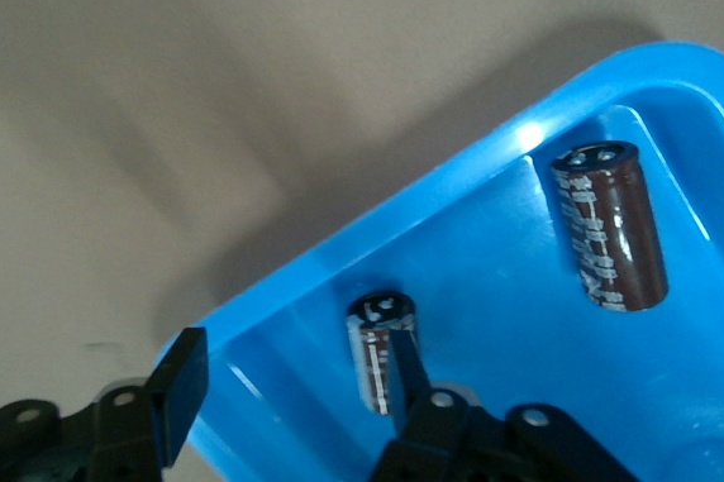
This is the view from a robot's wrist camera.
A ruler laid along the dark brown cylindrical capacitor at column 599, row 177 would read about 65mm.
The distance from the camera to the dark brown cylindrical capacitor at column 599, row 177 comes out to 171mm.
